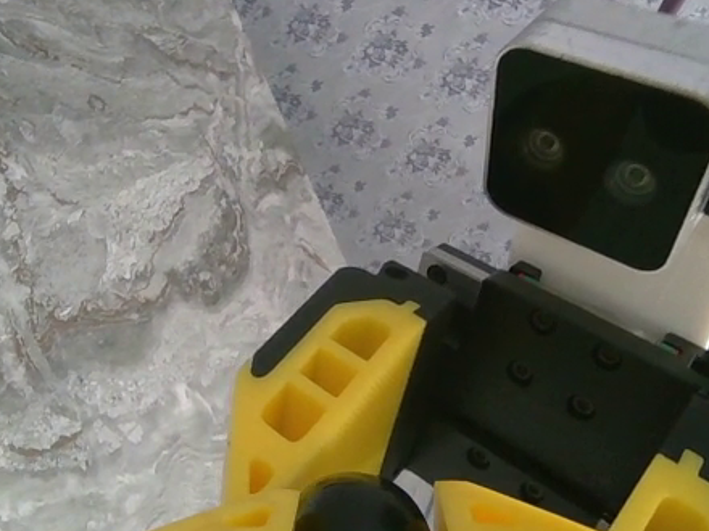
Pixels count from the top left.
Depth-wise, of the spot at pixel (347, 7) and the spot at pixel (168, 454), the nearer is the spot at pixel (168, 454).
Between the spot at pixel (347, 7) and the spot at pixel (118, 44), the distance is 27.3 centimetres.
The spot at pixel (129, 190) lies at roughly 40.8 centimetres from the camera.
